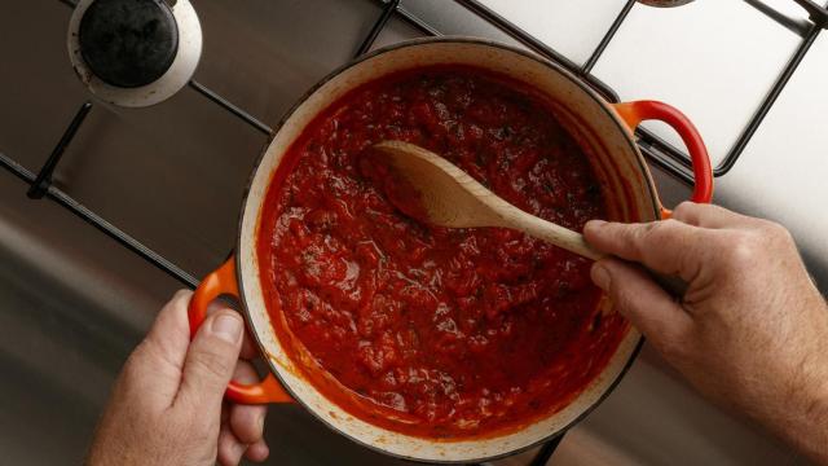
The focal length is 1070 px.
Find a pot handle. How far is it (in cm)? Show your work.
Pixel: (198, 317)
Edges: (206, 277), (261, 403)
Apparent size = sqrt((261 - 206)^2 + (403 - 277)^2) = 137 px
True size: about 8.3 cm
Distance = focal length * true size / apparent size = 1070 * 8.3 / 137 = 64.8 cm
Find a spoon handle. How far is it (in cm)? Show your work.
Pixel: (575, 244)
Edges: (498, 210), (686, 290)
Apparent size = sqrt((686 - 498)^2 + (290 - 210)^2) = 204 px
True size: about 12.1 cm
Distance = focal length * true size / apparent size = 1070 * 12.1 / 204 = 63.5 cm
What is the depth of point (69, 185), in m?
0.740
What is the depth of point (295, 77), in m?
0.731
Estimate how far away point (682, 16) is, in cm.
72.2
